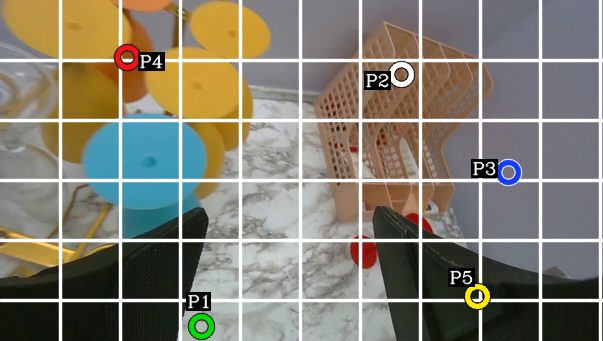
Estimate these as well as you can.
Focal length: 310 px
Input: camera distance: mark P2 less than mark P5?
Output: No.
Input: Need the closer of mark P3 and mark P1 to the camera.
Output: Mark P1.
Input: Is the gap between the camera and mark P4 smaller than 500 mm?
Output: Yes.
